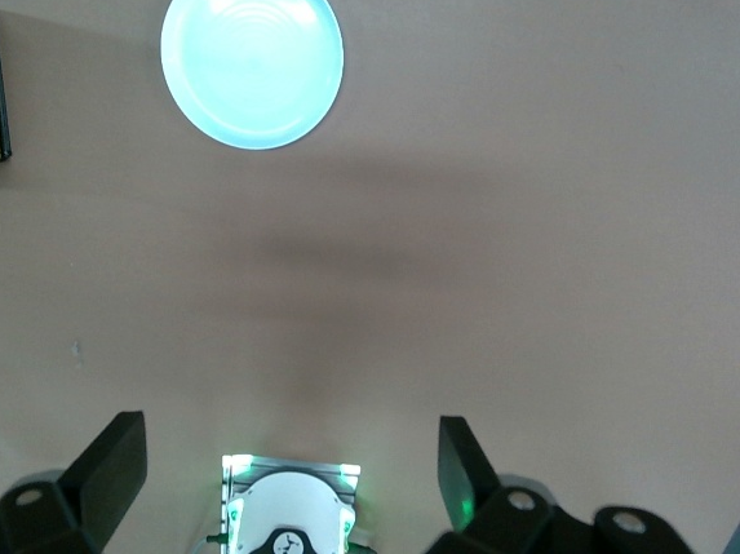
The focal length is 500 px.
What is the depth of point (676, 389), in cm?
65.8
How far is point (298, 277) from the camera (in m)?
0.611
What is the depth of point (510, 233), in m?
0.586
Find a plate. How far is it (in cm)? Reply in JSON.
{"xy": [251, 38], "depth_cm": 51.4}
